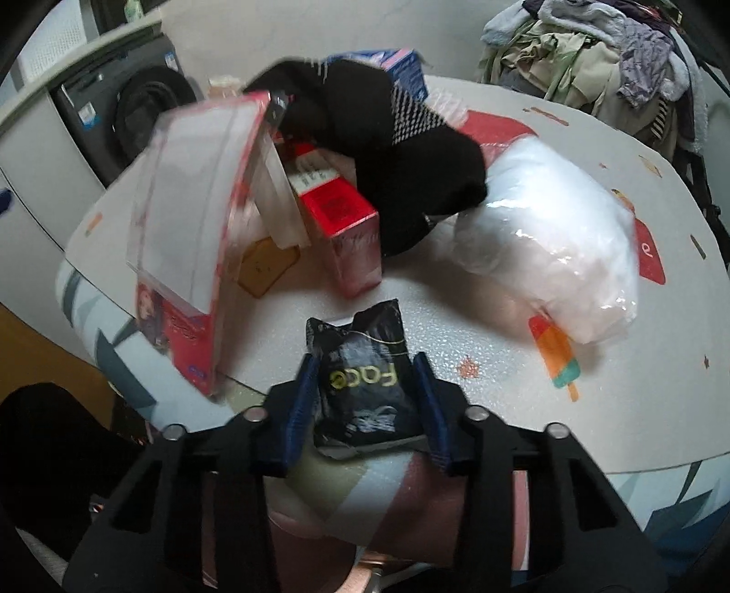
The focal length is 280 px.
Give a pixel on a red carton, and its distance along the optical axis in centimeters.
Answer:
[341, 219], 11.2 centimeters

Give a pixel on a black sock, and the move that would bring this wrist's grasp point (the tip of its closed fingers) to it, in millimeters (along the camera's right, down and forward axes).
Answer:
(401,150), offset (15, -99, -16)

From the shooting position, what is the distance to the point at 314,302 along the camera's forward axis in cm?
15.8

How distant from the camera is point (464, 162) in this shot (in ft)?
0.352

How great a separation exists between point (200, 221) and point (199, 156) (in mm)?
35

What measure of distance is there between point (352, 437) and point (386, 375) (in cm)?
2.9

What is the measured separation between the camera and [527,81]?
50.3cm

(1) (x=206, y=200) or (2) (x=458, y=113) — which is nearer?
(1) (x=206, y=200)

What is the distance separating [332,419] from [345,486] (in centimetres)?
4.1

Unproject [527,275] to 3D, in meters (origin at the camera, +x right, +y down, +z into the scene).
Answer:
(0.070, -0.007, 0.108)

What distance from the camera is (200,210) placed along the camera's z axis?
111mm

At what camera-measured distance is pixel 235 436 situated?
0.214 ft

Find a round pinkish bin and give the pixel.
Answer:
(346,547)

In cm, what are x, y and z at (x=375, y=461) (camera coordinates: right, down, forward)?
(0.5, 7.8, 11.3)

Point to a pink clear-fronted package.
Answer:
[196,219]

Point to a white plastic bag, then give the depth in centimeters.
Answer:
[557, 232], 9.6 centimeters

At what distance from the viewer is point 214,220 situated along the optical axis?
0.108m

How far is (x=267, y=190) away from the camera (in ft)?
0.370

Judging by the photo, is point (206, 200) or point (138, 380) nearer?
point (206, 200)

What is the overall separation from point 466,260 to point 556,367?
79 millimetres

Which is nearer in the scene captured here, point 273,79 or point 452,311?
point 273,79

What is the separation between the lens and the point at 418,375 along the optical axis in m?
0.102
